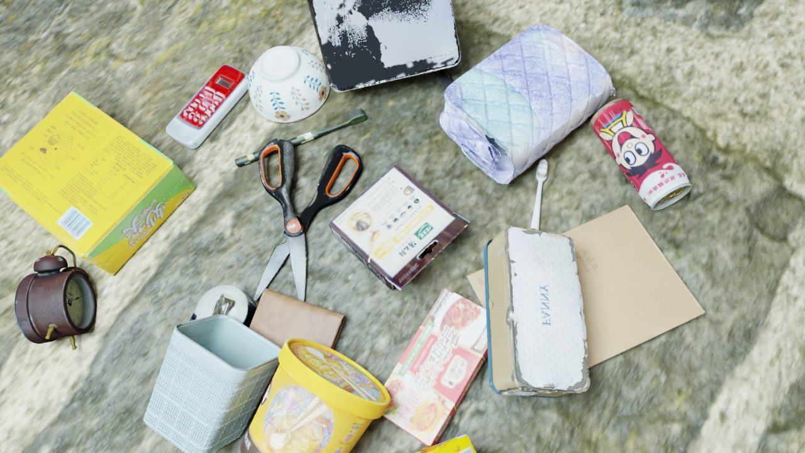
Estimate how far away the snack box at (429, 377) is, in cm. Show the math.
Opposite edges: (477, 303), (402, 429)
Physical size ≈ 15.6 cm
Apparent size = √((477 - 402)² + (429 - 303)²) = 147 px
Focal length ≈ 580 px
Depth = focal length × physical size / apparent size = 580 × 15.6 / 147 = 61.6 cm
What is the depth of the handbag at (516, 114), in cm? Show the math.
Opposite edges: (461, 149), (583, 48)
Physical size ≈ 19.4 cm
Apparent size = √((583 - 461)² + (149 - 48)²) = 158 px
Depth = focal length × physical size / apparent size = 580 × 19.4 / 158 = 71.2 cm
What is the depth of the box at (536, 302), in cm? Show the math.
Opposite edges: (531, 229), (540, 395)
Physical size ≈ 17.1 cm
Apparent size = √((540 - 531)² + (395 - 229)²) = 166 px
Depth = focal length × physical size / apparent size = 580 × 17.1 / 166 = 59.7 cm
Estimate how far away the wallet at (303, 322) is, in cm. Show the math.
Opposite edges: (255, 311), (337, 339)
Physical size ≈ 9.8 cm
Apparent size = √((337 - 255)² + (339 - 311)²) = 87 px
Depth = focal length × physical size / apparent size = 580 × 9.8 / 87 = 65.3 cm
